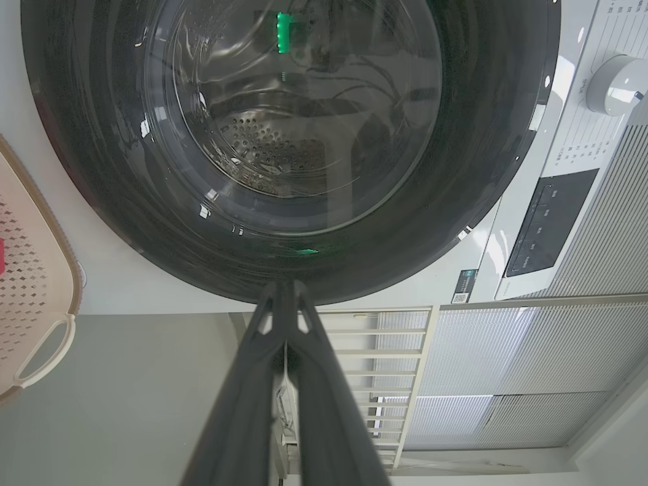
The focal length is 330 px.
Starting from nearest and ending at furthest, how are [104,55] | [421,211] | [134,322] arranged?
1. [104,55]
2. [421,211]
3. [134,322]

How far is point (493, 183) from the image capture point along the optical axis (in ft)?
1.22

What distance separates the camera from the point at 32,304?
41.9 cm

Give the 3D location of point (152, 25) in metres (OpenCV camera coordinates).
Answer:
(-0.175, -0.224, 0.323)

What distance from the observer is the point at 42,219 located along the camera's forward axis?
0.40m

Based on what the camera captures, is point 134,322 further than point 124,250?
Yes

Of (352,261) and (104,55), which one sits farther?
(352,261)

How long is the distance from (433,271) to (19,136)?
569mm

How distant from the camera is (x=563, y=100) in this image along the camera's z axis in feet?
1.35

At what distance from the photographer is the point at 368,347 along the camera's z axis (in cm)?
205.9

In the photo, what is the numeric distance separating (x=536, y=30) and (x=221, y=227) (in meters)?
0.37

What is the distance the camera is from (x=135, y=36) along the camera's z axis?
31.2 cm

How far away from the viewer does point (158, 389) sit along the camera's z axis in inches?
36.00

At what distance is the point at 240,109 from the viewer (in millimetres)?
400

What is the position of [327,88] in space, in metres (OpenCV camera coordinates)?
(0.004, -0.179, 0.394)

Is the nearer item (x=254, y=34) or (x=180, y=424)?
(x=254, y=34)

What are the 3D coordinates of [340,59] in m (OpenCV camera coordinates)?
(0.018, -0.204, 0.378)

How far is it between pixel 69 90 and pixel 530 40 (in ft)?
1.41

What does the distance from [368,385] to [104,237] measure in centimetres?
217.4

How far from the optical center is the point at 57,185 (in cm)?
38.7

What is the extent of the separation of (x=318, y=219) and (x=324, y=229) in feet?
0.06

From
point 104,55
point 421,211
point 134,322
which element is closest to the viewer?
point 104,55

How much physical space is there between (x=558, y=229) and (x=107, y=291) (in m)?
0.70
